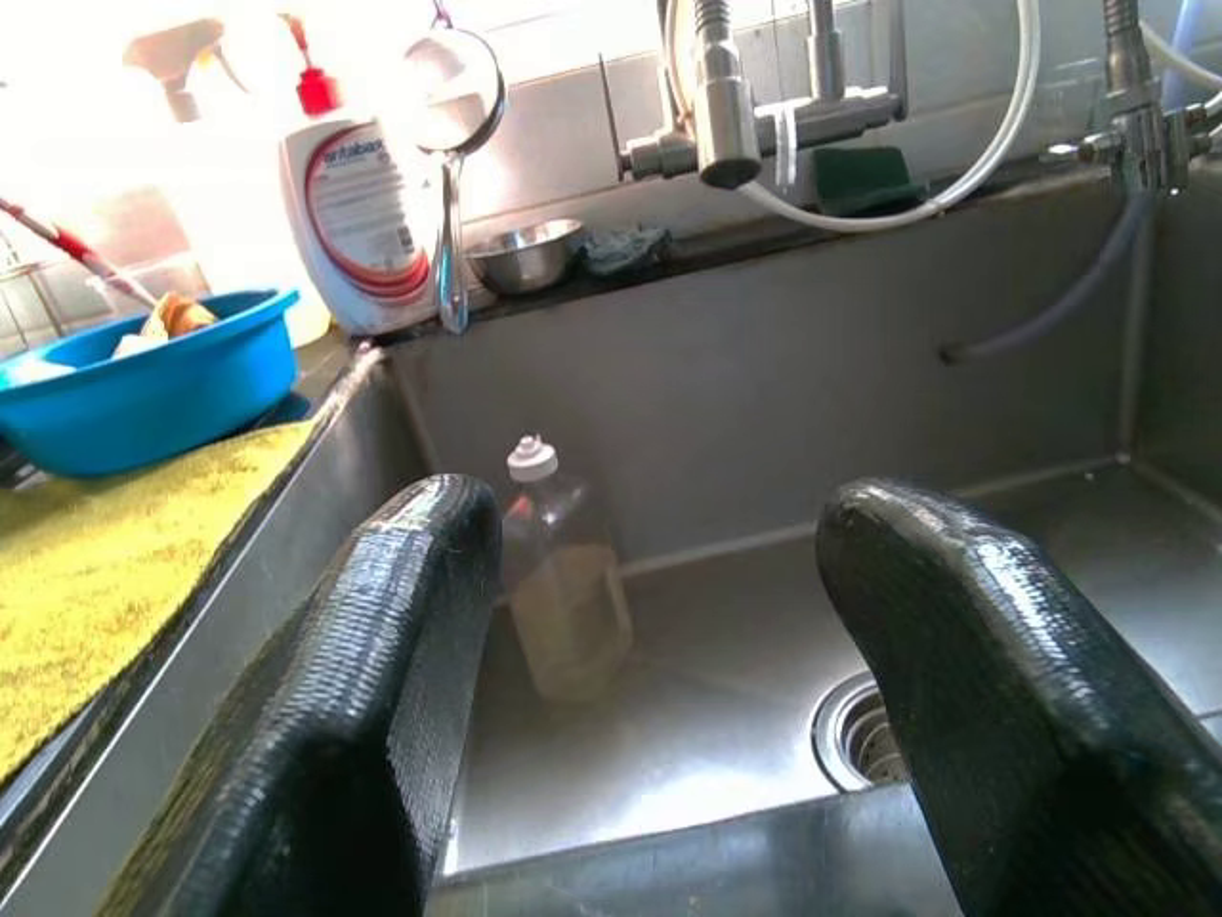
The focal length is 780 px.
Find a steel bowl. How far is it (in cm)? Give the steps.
Pixel: (527, 258)
Edges: (475, 274), (578, 246)
Size in pixels = √((578 - 475)² + (274 - 246)²) = 107 px
Physical size ≈ 7.0 cm
Distance from the camera = focal length · physical size / size in pixels = 780 · 7.0 / 107 = 51.0 cm
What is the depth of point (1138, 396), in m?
0.557
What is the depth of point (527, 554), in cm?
45.9
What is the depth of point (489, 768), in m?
0.464
